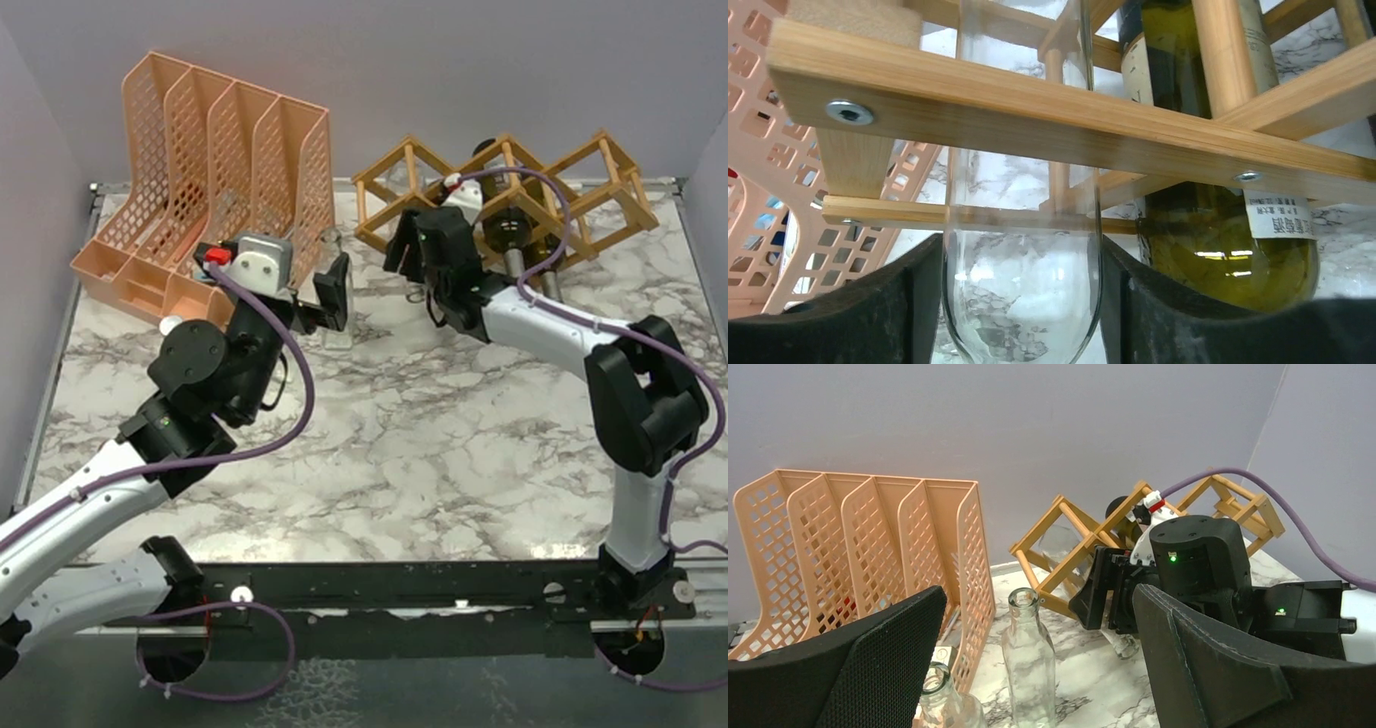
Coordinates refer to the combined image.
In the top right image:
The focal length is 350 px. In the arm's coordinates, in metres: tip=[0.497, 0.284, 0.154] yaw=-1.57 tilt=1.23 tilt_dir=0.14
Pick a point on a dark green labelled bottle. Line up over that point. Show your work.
Dark green labelled bottle: pixel (1215, 253)
Where the gripper would land: (1021, 241)
Error right in the picture ~ 0.076 m
Error up in the picture ~ -0.005 m
Picture right, in the arm's axes = (cos(yaw), sin(yaw)) = (cos(-1.57), sin(-1.57)) = (0.001, -1.000)
Picture up, in the arm's axes = (-sin(yaw), cos(yaw)) = (1.000, 0.001)
Move = error right * picture right + error up * picture up = 0.076 * (0.001, -1.000) + (-0.005) * (1.000, 0.001) = (-0.005, -0.076) m
New position = tip + move = (0.497, 0.284) + (-0.005, -0.076) = (0.492, 0.208) m
Length of the move = sqrt((-0.005)**2 + (-0.076)**2) = 0.076 m
Lined up before the move (within 0.02 m)? 0.076 >= 0.02, so no
